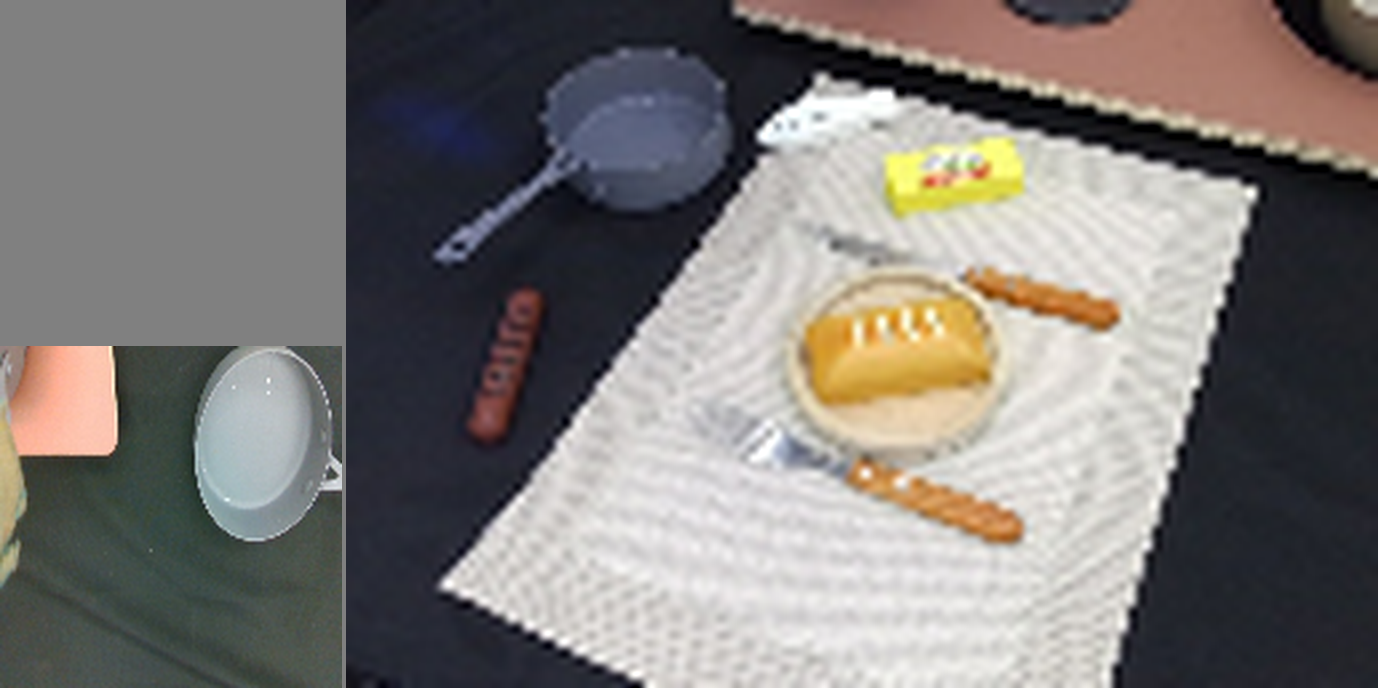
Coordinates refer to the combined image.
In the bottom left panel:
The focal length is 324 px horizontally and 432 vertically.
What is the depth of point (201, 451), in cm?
30.2
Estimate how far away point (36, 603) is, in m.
0.356
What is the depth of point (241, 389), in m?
0.289
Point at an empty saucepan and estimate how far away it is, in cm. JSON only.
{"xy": [260, 441], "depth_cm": 30.4}
